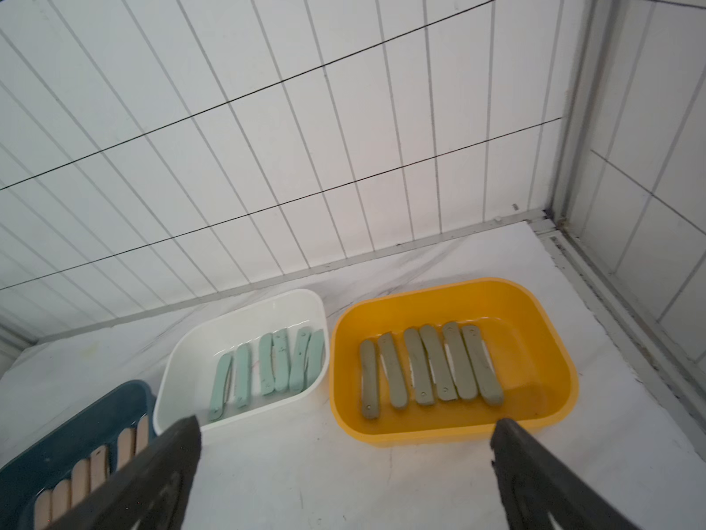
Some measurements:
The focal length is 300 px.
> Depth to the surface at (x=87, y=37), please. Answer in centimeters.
I'd estimate 35.4 cm.
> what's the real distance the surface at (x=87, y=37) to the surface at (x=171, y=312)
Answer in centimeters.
About 45.1 cm, straight-line.
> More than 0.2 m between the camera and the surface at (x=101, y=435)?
Yes
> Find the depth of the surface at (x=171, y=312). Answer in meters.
Somewhere near 0.628 m.
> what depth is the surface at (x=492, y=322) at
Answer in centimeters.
Looks like 39.5 cm.
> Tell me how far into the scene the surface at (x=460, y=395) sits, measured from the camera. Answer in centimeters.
The surface at (x=460, y=395) sits about 34.2 cm away.
